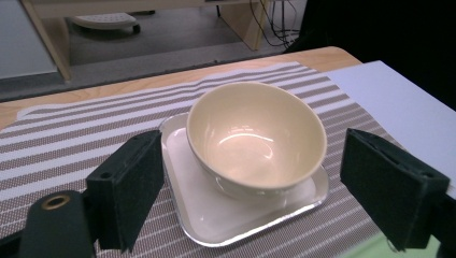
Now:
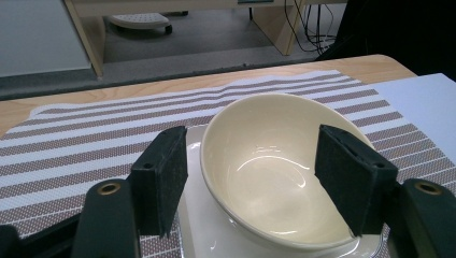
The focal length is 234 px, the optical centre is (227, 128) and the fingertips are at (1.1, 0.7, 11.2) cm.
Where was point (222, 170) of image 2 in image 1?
[205, 147]
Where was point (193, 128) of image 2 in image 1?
[175, 117]
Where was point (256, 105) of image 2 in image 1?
[230, 93]
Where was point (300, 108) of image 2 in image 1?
[266, 94]
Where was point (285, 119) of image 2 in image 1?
[253, 103]
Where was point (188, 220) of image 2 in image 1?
[179, 190]
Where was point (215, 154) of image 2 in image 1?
[199, 134]
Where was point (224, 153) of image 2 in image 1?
[205, 133]
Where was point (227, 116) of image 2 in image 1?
[205, 102]
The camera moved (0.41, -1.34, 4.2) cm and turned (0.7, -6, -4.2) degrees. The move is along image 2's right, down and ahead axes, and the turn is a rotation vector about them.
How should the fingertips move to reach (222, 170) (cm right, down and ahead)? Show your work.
In image 1: (205, 147)
Lens distortion: small
Without the rotation = (205, 147) rotated by (-0.7, 6, 4.2) degrees = (228, 149)
Shift in y = 149 - 170 = -21 px
Pixels from centre = 149 - 128 = 21 px
Depth = (focal length × move down - pixels from centre × move ahead) / shift = (234 × (-1.34) - 21 × 4.2) / (-21) = (-313.56 - 88.2) / (-21) = -401.76 / (-21) = 19.1 cm
Right of the camera = (x - centre x) × depth / focal length = (222 - 227) × 19.1 / 234 = -0.4 cm
Down from the camera = (y - centre y) × depth / focal length = (170 - 128) × 19.1 / 234 = 3.4 cm
From the fingertips = (right, down, depth) - fingertips = (-0.4, 3.4, 19.1) - (1.1, 0.7, 11.2) = (-1.5, 2.7, 7.9) cm
If I closed now, would that point be between the fingertips? no
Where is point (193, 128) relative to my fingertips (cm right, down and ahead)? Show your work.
In image 1: (175, 117)
Lens distortion: small
Without the rotation = (175, 117) rotated by (-0.7, 6, 4.2) degrees = (201, 117)
Shift in y = 117 - 128 = -11 px
Pixels from centre = 117 - 128 = -11 px
Depth = (focal length × move down - pixels from centre × move ahead) / shift = (234 × (-1.34) - (-11) × 4.2) / (-11) = (-313.56 - (-46.2)) / (-11) = -267.36 / (-11) = 24.3 cm
Right of the camera = (x - centre x) × depth / focal length = (193 - 227) × 24.3 / 234 = -3.5 cm
Down from the camera = (y - centre y) × depth / focal length = (128 - 128) × 24.3 / 234 = 0.0 cm
From the fingertips = (right, down, depth) - fingertips = (-3.5, 0.0, 24.3) - (1.1, 0.7, 11.2) = (-4.6, -0.7, 13.1) cm
If I closed now, would that point be between the fingertips? no
